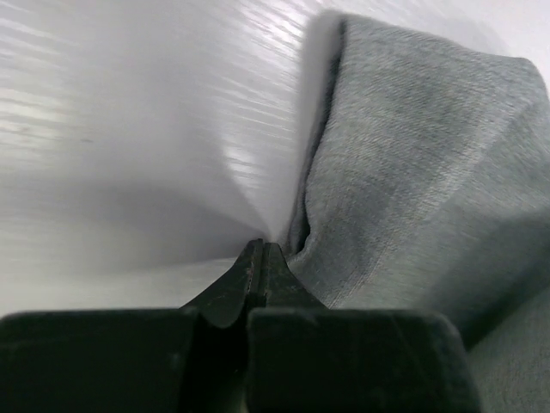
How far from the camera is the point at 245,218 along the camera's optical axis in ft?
0.460

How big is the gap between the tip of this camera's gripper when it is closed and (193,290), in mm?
37

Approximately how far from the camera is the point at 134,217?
0.122 metres

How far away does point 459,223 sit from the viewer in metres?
0.172

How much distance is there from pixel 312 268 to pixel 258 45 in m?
0.099

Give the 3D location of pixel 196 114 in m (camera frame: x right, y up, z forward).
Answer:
(-0.027, 0.032, 0.111)

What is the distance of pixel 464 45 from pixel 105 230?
0.156 metres

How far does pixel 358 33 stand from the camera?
11.4 cm

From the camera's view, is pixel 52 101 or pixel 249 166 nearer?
pixel 52 101

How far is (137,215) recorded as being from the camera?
0.123 metres

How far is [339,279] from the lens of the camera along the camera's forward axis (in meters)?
0.165

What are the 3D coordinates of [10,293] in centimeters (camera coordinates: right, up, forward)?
(-9.7, -3.0, 12.1)

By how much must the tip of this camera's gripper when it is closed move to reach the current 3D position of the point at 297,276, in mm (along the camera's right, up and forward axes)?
(16, -15, 11)

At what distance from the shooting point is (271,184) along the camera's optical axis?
0.136m

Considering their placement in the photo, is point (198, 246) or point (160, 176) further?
point (198, 246)

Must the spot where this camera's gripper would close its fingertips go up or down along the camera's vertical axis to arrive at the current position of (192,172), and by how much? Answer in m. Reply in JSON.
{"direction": "up", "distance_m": 0.030}

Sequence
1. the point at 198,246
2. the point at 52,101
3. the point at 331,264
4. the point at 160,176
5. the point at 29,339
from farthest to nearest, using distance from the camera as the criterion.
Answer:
the point at 331,264
the point at 198,246
the point at 160,176
the point at 52,101
the point at 29,339

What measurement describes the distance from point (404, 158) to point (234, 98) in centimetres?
7.5

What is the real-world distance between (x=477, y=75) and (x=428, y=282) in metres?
0.112

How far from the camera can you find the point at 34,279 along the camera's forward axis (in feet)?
0.398

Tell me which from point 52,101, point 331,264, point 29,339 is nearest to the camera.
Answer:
point 29,339

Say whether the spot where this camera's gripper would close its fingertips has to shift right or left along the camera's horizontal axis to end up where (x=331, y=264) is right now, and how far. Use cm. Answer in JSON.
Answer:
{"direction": "right", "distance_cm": 3.2}

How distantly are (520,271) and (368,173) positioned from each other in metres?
0.139

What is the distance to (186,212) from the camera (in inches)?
5.08

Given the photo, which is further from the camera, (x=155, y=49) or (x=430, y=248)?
(x=430, y=248)

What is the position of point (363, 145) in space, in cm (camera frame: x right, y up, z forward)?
(3.5, 2.6, 13.5)
